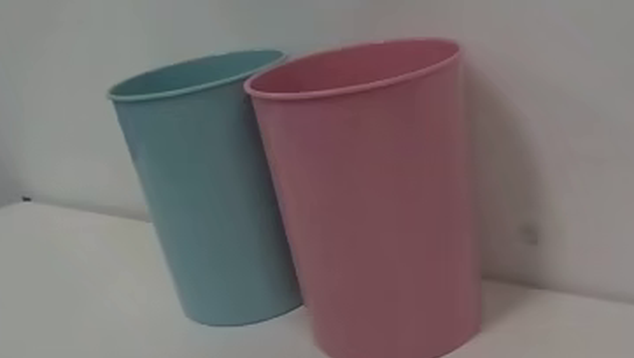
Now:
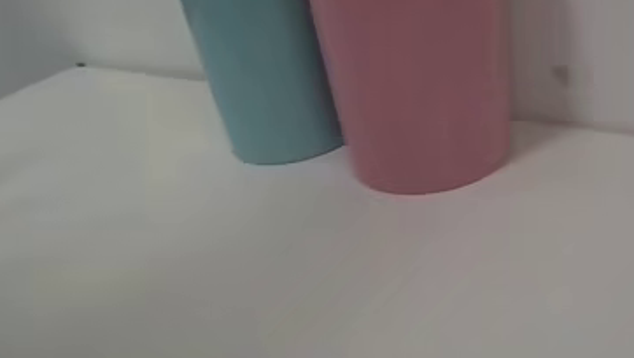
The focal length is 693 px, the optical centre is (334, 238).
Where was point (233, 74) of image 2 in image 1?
[186, 233]
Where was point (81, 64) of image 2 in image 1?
[27, 198]
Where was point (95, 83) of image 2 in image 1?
[40, 222]
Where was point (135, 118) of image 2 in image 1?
[80, 264]
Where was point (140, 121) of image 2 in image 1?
[85, 269]
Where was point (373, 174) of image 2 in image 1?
[337, 345]
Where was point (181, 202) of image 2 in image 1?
out of view
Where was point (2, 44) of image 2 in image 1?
out of view
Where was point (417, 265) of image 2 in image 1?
out of view
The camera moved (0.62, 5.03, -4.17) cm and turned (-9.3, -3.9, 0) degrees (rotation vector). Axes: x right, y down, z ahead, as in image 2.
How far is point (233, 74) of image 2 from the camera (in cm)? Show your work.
Match in image 1: (186, 233)
Lens distortion: small
Corrected for the turn = (186, 233) rotated by (9.3, 3.9, 0) degrees = (233, 120)
Shift in y = 120 − 74 = 46 px
Pixels from centre = 120 − 238 = -118 px
Depth = (focal length × move down − pixels from centre × move ahead) / shift = (693 × 5.03 − (-118) × (-4.17)) / 46 = (3485.79 − 492.06) / 46 = 2993.73 / 46 = 65.1 cm
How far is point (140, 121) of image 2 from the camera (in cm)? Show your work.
Match in image 1: (85, 269)
Lens distortion: small
Corrected for the turn = (85, 269) rotated by (9.3, 3.9, 0) degrees = (136, 157)
Shift in y = 157 − 121 = 36 px
Pixels from centre = 157 − 238 = -81 px
Depth = (focal length × move down − pixels from centre × move ahead) / shift = (693 × 5.03 − (-81) × (-4.17)) / 36 = (3485.79 − 337.77) / 36 = 3148.02 / 36 = 87.4 cm
